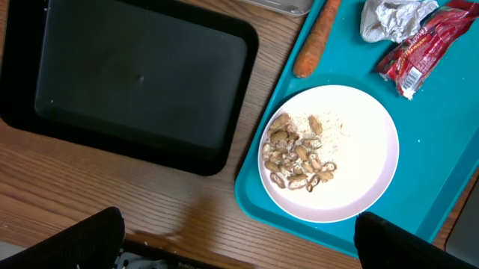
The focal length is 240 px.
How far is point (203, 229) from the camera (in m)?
0.351
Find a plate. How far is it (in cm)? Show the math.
Position in the image: (360, 140)
Edges: (328, 86), (328, 222)
Size in pixels = 222 - 86 = 136 px
Actual size ≈ 18.9 cm
Distance = focal length * actual size / size in pixels = 240 * 18.9 / 136 = 33.4 cm
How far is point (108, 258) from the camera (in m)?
0.086
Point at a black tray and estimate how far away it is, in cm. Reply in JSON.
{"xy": [127, 69], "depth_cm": 30.5}
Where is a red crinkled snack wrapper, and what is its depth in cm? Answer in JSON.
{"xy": [406, 66], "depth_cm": 29.1}
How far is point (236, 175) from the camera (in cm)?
33.8
